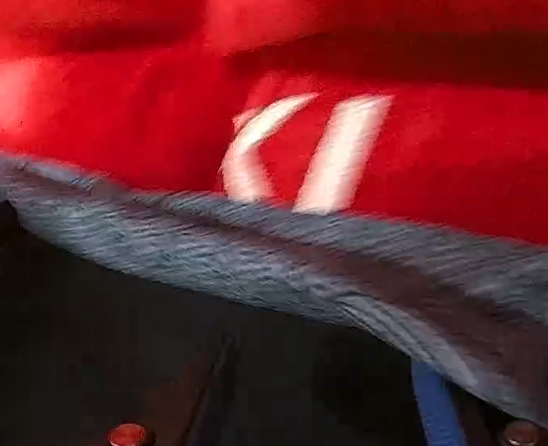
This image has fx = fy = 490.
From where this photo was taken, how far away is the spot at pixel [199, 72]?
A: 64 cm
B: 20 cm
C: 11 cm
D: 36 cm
B
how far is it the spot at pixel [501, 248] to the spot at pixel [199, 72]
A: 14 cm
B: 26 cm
A
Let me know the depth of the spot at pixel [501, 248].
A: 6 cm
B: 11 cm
B
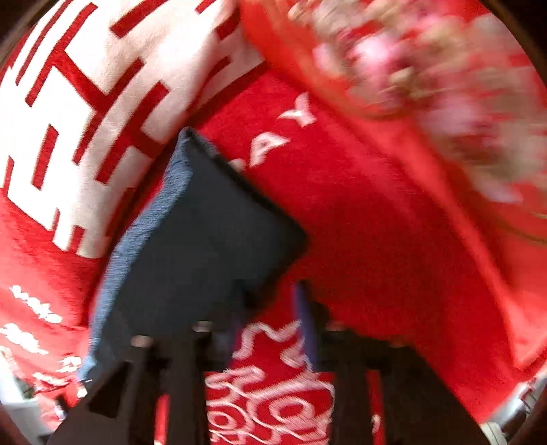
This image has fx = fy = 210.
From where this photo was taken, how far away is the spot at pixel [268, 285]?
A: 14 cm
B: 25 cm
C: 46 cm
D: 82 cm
A
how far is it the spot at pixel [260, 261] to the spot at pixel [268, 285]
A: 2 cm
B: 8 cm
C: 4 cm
A
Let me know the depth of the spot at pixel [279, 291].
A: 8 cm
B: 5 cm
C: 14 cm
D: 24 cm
C
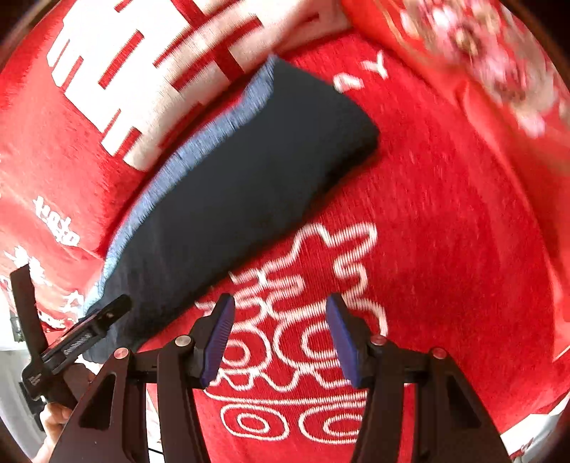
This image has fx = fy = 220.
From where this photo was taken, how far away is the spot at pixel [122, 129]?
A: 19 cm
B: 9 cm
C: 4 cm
A
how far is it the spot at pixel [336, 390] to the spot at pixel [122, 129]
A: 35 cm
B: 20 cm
A
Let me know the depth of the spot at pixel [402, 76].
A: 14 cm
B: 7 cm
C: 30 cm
A
